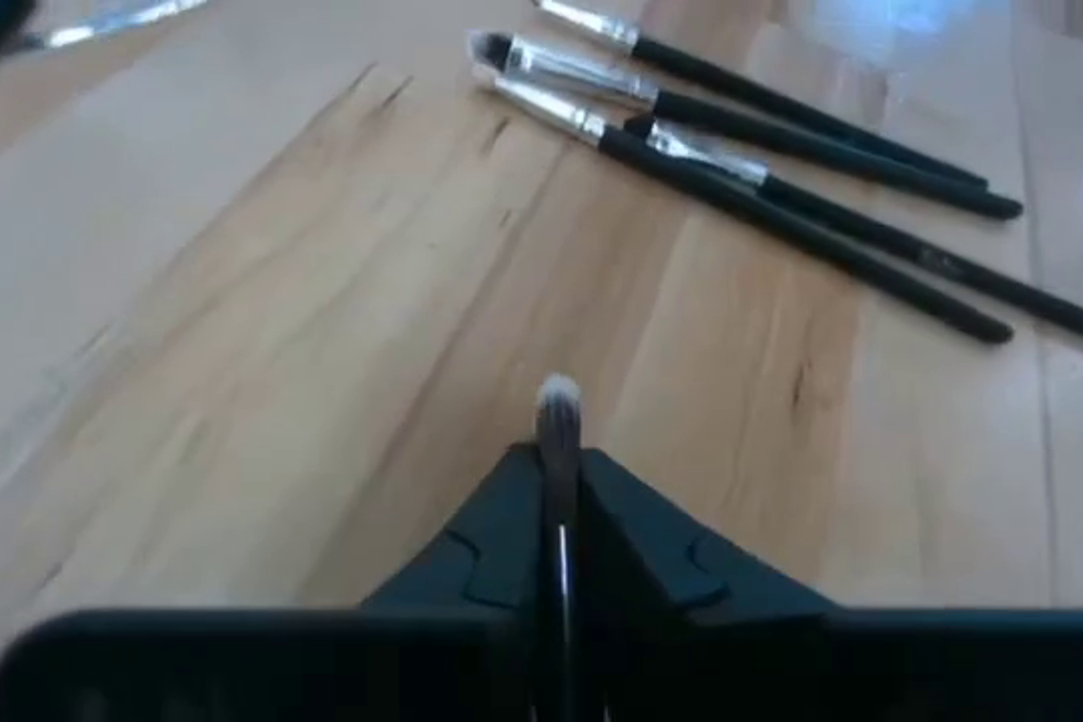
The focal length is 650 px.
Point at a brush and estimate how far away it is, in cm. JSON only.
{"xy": [560, 392], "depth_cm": 12.1}
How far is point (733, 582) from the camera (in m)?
0.063
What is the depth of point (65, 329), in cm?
11.1
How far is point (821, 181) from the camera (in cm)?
17.0
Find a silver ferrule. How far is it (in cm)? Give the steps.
Position in the image: (542, 67)
Edge pixels: (510, 55), (654, 99)
Apparent size = sqrt((654 - 510)^2 + (99 - 55)^2) = 151 px
Real size: about 3.9 cm
Distance from the camera = focal length * real size / apparent size = 650 * 3.9 / 151 = 16.8 cm
